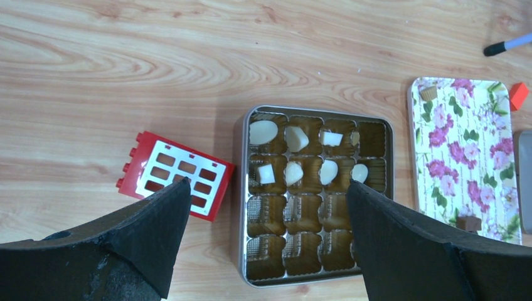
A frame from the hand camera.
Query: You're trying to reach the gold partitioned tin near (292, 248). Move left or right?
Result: right
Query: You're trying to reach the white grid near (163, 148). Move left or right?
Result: left
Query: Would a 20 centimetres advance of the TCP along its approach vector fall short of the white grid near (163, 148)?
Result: no
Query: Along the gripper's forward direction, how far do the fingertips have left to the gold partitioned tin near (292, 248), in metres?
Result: 0.034
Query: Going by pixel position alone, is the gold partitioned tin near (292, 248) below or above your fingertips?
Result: below
